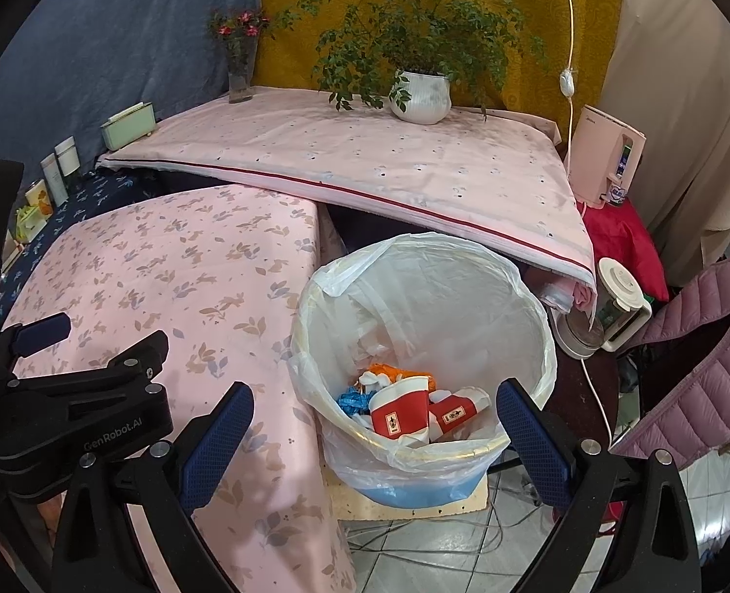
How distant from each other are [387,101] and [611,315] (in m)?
0.730

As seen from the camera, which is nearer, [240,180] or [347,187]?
[347,187]

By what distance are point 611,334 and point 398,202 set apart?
1.762 ft

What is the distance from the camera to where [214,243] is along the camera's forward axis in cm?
36.8

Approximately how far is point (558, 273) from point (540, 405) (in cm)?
19.9

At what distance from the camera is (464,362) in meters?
0.412

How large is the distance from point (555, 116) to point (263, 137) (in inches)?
31.34

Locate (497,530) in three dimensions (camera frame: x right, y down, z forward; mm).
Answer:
(411, 741, 671)

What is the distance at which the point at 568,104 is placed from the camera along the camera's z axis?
57.2 centimetres

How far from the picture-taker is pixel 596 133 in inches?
17.90

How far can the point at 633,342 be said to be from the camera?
1.692 feet

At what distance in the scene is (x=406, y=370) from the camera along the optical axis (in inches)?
18.89

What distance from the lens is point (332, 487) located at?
1.200ft

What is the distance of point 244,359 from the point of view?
0.831 ft

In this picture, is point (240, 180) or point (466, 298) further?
point (240, 180)

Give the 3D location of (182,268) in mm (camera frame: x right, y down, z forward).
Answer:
(-233, -36, 334)

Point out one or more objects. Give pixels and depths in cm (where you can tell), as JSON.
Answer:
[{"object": "kettle", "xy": [613, 310], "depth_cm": 45.0}, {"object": "green box", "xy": [128, 125]}, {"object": "flower vase", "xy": [240, 74], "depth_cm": 86.1}, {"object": "potted plant", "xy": [421, 96], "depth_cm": 59.3}, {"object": "white plastic bag", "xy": [472, 286], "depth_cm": 35.4}]

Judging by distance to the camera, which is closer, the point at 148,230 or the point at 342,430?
the point at 342,430
